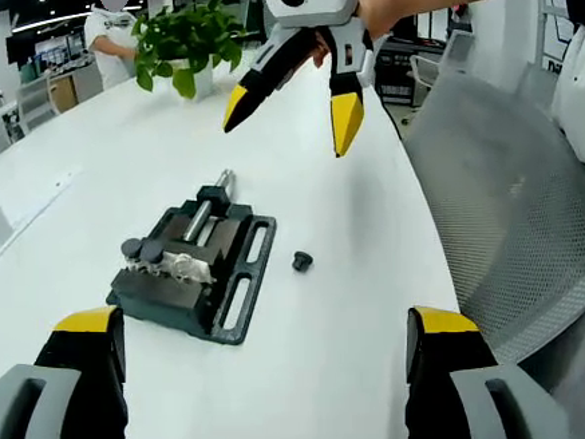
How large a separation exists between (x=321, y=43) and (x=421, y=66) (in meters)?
2.30

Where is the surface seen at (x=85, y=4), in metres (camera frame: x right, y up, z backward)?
(-4.153, 4.341, -3.317)

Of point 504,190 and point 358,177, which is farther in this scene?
point 358,177

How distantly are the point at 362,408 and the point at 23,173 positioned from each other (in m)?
0.79

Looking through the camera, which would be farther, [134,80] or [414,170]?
[134,80]

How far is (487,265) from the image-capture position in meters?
0.24

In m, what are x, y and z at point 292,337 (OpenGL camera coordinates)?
(0.002, -0.096, -0.215)

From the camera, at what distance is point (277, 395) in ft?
0.58

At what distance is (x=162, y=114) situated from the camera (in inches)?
26.01

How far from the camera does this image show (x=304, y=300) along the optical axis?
0.24 metres

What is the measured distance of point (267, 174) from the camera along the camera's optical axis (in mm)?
405

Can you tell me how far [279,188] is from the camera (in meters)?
0.38

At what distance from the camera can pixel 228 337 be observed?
0.677 ft

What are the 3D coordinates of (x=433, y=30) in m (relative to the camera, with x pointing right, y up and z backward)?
(2.691, 3.300, -3.831)

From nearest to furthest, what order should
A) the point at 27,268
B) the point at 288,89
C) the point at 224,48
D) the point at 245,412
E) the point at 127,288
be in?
the point at 245,412, the point at 127,288, the point at 27,268, the point at 224,48, the point at 288,89

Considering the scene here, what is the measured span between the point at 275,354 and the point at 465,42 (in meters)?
2.53

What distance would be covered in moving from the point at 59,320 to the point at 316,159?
412 millimetres

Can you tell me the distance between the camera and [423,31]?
4038mm

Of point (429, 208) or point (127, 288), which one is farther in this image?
point (429, 208)

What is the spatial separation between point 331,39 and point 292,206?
199 millimetres

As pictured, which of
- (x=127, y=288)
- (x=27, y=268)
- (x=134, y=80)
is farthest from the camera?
(x=134, y=80)

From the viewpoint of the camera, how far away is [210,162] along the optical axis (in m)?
0.44

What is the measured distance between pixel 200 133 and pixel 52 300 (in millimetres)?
428
